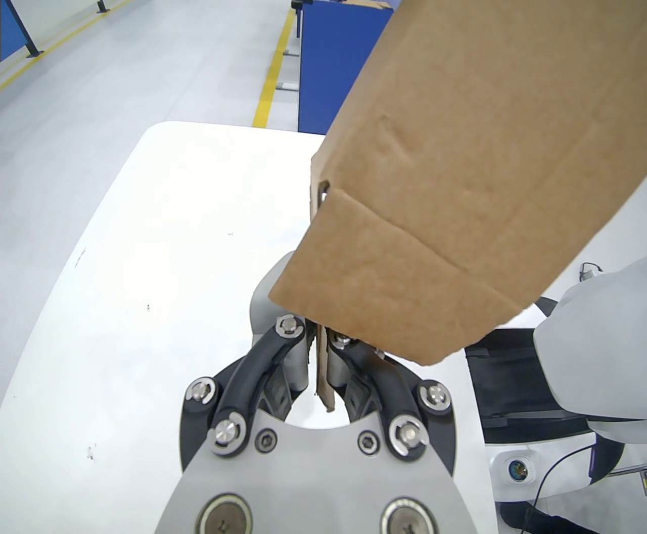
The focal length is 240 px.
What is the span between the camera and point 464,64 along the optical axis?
0.153 feet

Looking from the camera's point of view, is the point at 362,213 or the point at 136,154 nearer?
the point at 362,213

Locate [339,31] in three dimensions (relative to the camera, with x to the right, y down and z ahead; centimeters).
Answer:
(8.9, -85.4, 80.9)

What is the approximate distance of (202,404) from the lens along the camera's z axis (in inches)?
2.74

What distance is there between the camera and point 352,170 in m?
0.057

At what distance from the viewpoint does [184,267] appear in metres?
0.360

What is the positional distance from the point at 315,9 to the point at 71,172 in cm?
155.3

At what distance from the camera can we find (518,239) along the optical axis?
0.064m

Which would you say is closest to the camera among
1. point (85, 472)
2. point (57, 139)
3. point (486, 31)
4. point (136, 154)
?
point (486, 31)

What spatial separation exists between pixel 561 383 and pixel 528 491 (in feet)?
1.417

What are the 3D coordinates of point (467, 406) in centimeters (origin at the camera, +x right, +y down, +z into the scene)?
(20.0, 17.5, 30.5)

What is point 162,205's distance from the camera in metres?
0.411

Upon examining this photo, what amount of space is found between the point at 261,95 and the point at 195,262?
6.940 ft

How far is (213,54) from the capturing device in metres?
2.195

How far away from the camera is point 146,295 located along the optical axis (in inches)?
13.16

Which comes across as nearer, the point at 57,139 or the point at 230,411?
the point at 230,411

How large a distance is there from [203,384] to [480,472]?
1.206 feet

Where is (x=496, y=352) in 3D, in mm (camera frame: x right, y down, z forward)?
(581, 255, 746)

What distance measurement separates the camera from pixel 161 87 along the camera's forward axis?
5.984 feet

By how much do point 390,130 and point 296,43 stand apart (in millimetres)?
3500

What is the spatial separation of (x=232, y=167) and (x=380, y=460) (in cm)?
51.8

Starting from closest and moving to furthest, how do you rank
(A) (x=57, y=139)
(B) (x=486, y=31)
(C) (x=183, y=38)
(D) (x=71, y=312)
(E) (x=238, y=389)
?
(B) (x=486, y=31)
(E) (x=238, y=389)
(D) (x=71, y=312)
(A) (x=57, y=139)
(C) (x=183, y=38)

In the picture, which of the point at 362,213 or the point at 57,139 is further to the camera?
the point at 57,139
